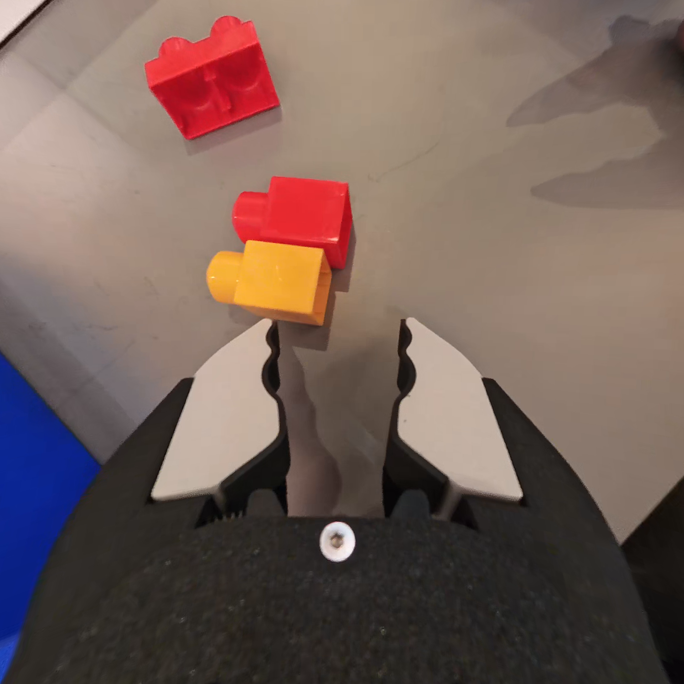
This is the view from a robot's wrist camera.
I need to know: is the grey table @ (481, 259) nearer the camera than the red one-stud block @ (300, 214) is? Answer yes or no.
No.
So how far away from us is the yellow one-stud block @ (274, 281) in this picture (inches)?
5.2 inches.
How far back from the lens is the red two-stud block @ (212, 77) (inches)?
6.1 inches.
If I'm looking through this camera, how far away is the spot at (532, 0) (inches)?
6.8 inches.
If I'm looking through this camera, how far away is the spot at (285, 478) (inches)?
6.0 inches.
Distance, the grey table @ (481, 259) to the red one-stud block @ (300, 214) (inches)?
3.9 inches.
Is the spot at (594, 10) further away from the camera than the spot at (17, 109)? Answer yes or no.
No.
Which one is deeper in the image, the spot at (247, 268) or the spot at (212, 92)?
The spot at (212, 92).
